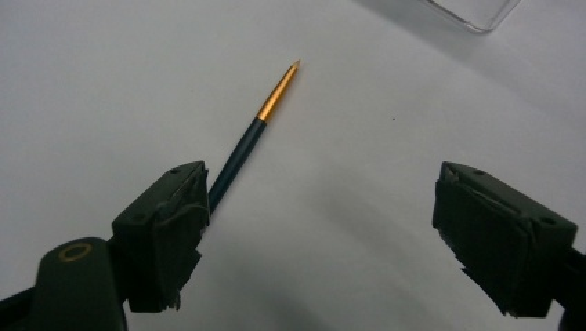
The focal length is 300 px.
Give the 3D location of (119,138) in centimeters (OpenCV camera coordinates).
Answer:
(-9.8, -1.5, 17.0)

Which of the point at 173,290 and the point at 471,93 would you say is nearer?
the point at 173,290

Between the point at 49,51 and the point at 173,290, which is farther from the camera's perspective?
the point at 49,51

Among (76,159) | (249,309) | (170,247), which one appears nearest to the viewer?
(170,247)

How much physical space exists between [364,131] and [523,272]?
0.106 m

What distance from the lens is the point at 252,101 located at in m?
0.168

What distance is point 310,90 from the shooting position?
16.6 centimetres

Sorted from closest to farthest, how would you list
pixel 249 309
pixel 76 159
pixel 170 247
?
pixel 170 247, pixel 249 309, pixel 76 159

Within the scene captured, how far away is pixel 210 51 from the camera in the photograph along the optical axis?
176mm

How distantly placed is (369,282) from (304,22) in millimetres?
146

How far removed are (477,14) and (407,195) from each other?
0.362 feet

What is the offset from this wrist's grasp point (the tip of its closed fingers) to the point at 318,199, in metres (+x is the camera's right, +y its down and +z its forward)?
(0.005, 0.011, 0.041)

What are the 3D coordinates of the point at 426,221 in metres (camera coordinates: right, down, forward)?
(0.066, 0.028, 0.147)

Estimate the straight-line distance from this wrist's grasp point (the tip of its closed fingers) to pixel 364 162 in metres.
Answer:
0.052

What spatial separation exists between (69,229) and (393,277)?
17.0 centimetres

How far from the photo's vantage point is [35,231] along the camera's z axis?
6.38 inches

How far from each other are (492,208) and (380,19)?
0.458 feet

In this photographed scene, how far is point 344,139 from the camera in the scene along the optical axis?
159 mm

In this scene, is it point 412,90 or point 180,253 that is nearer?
point 180,253

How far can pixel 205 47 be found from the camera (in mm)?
177

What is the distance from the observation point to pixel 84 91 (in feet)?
0.583

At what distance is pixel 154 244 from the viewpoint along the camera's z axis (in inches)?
2.55

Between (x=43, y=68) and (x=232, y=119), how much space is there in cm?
12.6

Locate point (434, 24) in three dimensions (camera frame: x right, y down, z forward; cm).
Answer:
(8.0, -8.0, 16.8)

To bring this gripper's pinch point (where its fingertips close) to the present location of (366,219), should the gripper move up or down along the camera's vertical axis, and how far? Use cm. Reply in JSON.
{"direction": "down", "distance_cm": 2.1}

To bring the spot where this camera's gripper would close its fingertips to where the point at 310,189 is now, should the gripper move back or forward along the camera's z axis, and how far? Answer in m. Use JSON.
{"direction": "forward", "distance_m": 0.043}

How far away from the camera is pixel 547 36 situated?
16.2cm
